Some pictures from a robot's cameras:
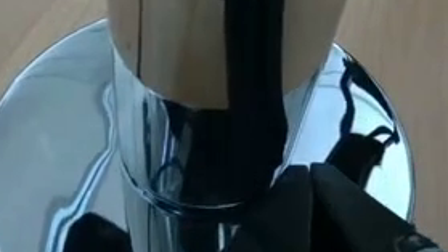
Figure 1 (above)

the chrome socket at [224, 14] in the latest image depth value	3 inches
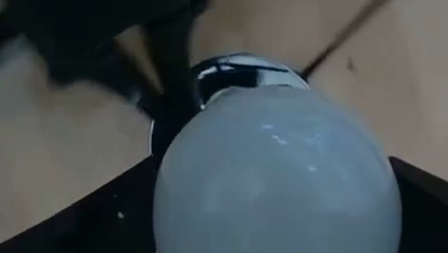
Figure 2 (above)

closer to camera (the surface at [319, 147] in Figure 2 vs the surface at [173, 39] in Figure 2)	The surface at [319, 147] in Figure 2
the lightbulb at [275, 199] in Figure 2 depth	3 inches
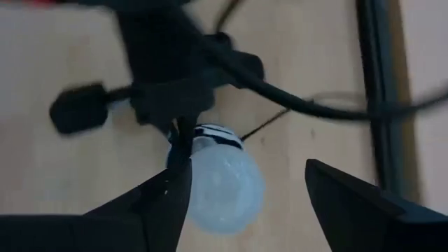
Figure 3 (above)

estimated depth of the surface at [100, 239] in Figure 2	3 inches
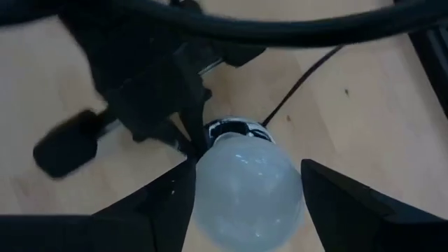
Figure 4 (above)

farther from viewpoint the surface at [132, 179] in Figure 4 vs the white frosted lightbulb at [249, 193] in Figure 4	The surface at [132, 179] in Figure 4
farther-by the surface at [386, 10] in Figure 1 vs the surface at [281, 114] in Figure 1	4 inches
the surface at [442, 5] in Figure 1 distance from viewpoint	8 inches
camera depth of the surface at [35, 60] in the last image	10 inches
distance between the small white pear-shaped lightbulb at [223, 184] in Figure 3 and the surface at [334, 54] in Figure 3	10 inches
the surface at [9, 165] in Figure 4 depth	10 inches
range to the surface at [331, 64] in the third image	12 inches
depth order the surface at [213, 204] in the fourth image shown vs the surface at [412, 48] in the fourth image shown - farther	The surface at [412, 48] in the fourth image shown
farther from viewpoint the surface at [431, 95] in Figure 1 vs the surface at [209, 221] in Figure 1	The surface at [431, 95] in Figure 1
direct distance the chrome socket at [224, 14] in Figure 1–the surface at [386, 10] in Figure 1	6 inches
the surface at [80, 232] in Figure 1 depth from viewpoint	4 inches
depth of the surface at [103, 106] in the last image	10 inches
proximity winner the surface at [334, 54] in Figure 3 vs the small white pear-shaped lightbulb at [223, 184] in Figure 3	The small white pear-shaped lightbulb at [223, 184] in Figure 3
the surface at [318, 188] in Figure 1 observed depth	4 inches
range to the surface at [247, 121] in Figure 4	9 inches
